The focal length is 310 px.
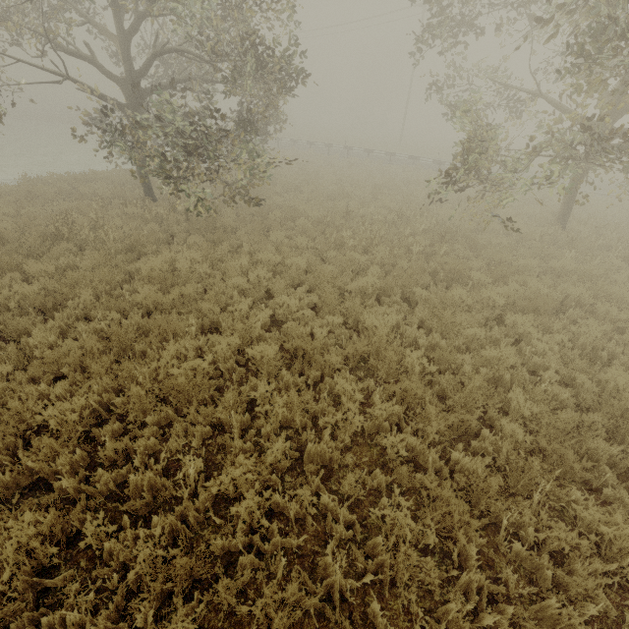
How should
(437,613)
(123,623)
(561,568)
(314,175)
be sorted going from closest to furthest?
(123,623), (437,613), (561,568), (314,175)

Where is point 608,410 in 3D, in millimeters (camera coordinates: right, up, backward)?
(4259, -1387, -4551)

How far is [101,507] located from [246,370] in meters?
2.63

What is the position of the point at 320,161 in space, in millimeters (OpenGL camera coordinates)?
(470, 11237, -23125)

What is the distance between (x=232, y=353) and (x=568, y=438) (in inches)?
207

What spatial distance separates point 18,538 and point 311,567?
9.18 ft

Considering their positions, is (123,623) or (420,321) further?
(420,321)

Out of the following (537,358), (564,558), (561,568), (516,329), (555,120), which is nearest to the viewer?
(564,558)

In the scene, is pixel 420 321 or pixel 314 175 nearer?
pixel 420 321

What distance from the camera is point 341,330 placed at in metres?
6.41

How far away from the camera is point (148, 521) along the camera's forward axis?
3523 mm

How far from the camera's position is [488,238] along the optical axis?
11031 millimetres

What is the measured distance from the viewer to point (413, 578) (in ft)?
10.4

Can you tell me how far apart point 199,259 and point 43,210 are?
775 cm

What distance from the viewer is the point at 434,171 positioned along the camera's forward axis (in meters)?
22.2

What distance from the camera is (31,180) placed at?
14523 mm

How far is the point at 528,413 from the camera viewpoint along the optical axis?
14.6ft

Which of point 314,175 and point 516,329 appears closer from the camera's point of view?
point 516,329

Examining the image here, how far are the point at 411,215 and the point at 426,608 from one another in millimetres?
11430

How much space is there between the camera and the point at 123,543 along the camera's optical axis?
3.19 meters

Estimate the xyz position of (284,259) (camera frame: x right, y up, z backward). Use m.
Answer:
(-0.79, 1.43, -8.26)
